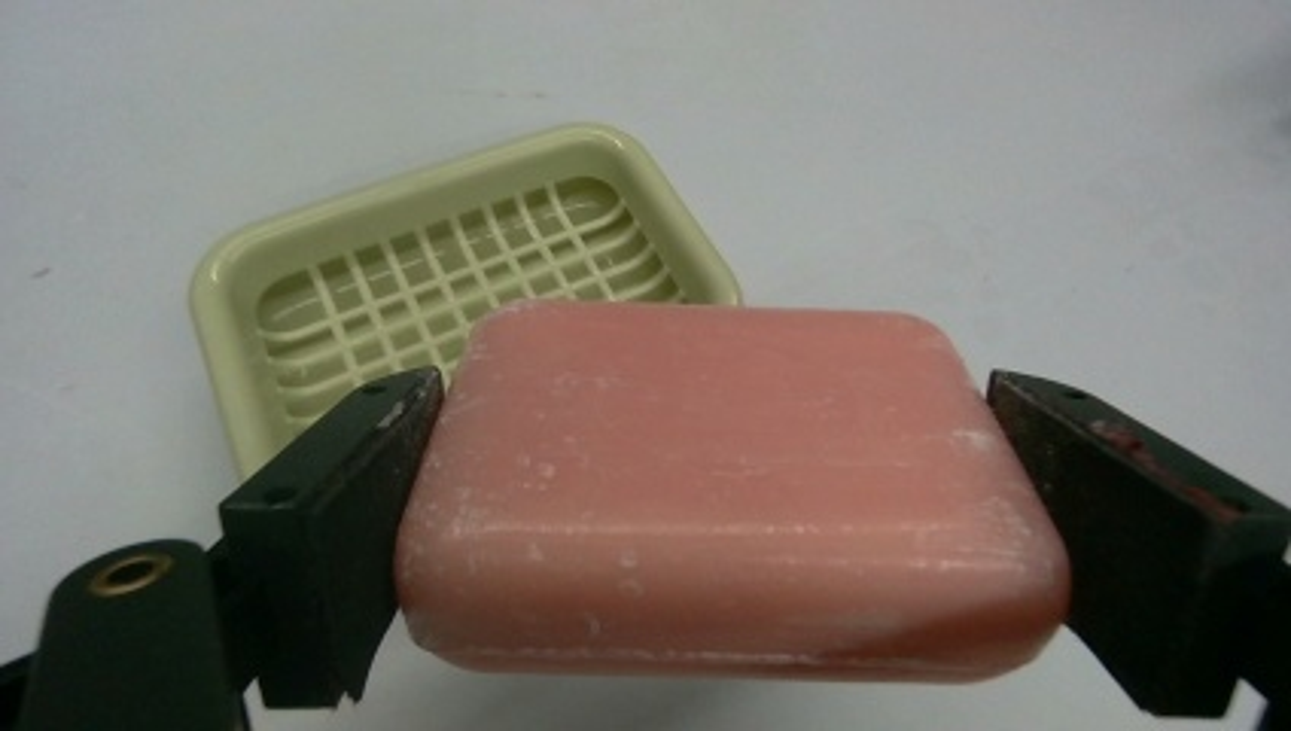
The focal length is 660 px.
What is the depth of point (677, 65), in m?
0.251
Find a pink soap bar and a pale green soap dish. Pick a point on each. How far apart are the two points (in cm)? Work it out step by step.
Pink soap bar: pixel (732, 488), depth: about 7.3 cm
Pale green soap dish: pixel (458, 275), depth: about 18.1 cm
Difference in the image plane: about 7.2 cm
Depth difference = 18.1 - 7.3 = 10.8 cm
Distance = sqrt(difference in the image plane^2 + depth difference^2) = sqrt(7.2^2 + 10.8^2) = 13.0 cm
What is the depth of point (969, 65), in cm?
26.7
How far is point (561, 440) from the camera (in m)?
0.079
